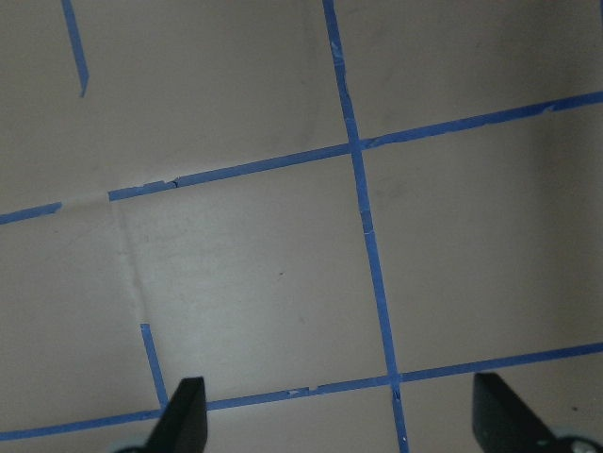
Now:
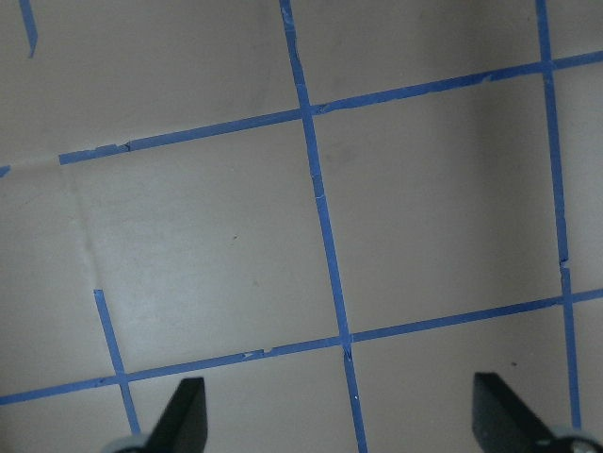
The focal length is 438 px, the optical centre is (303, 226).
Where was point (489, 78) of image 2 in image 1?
[551, 108]
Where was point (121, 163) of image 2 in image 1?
[168, 200]
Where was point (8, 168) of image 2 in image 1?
[59, 205]
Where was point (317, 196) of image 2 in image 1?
[366, 232]
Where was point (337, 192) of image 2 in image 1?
[387, 228]
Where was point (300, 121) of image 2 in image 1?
[348, 156]
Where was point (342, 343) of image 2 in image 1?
[390, 382]
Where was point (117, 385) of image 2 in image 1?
hidden
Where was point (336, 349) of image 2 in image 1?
[385, 389]
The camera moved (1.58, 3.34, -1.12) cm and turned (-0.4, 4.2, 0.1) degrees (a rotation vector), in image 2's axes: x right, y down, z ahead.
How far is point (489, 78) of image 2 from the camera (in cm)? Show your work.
In image 1: (551, 108)
Lens distortion: small
Corrected for the turn = (551, 108) rotated by (0.4, -4.2, -0.1) degrees = (510, 109)
Disparity in y = 109 − 78 = 31 px
Pixels from centre = 109 − 226 = -117 px
Depth = (focal length × move down − pixels from centre × move ahead) ÷ disparity = (438 × 3.34 − (-117) × (-1.12)) ÷ 31 = (1462.92 − 131.04) ÷ 31 = 1331.88 ÷ 31 = 43.0 cm
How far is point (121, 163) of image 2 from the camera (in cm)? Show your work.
In image 1: (168, 200)
Lens distortion: small
Corrected for the turn = (168, 200) rotated by (0.4, -4.2, -0.1) degrees = (132, 196)
Disparity in y = 196 − 163 = 33 px
Pixels from centre = 196 − 226 = -30 px
Depth = (focal length × move down − pixels from centre × move ahead) ÷ disparity = (438 × 3.34 − (-30) × (-1.12)) ÷ 33 = (1462.92 − 33.6) ÷ 33 = 1429.32 ÷ 33 = 43.3 cm
